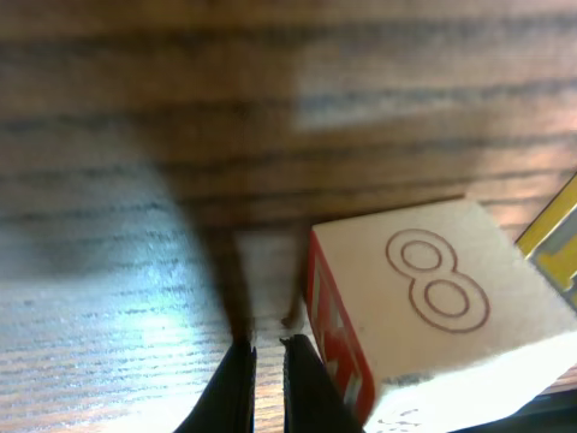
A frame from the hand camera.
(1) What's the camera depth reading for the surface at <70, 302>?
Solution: about 7 cm
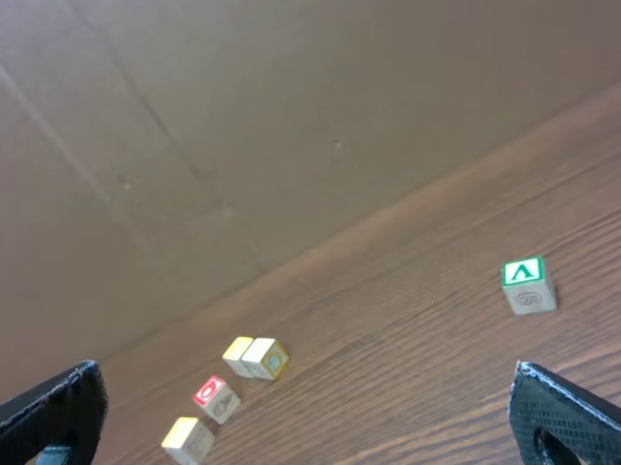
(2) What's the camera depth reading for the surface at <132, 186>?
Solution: about 61 cm
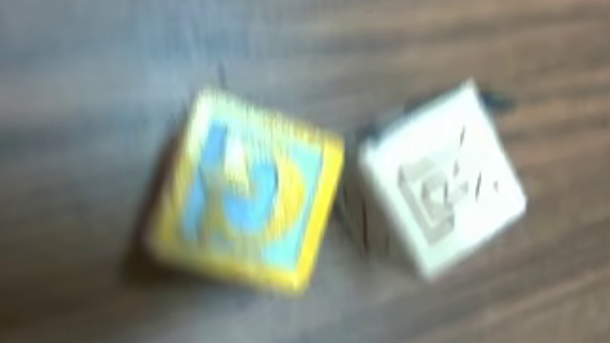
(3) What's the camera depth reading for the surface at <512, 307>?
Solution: about 16 cm
